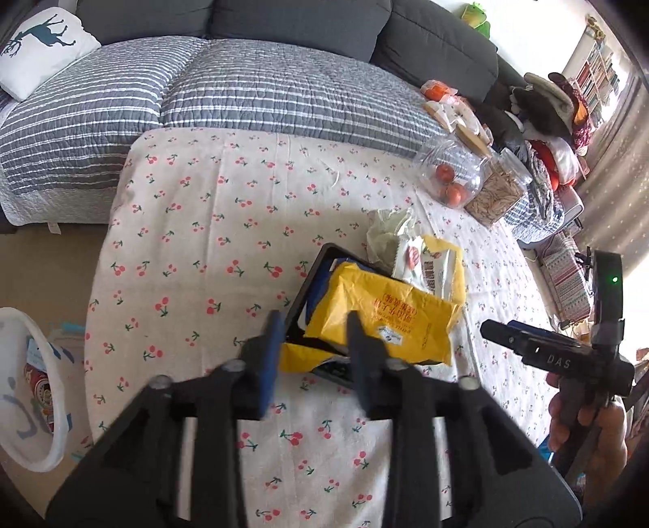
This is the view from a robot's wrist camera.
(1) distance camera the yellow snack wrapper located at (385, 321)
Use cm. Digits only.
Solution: 17.3
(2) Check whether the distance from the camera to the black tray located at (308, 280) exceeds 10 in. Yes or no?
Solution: no
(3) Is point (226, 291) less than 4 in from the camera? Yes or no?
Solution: no
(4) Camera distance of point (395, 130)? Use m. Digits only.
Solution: 0.409
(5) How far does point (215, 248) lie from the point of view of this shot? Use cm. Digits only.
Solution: 22.4
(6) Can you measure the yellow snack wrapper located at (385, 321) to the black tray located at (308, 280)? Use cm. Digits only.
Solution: 6.9
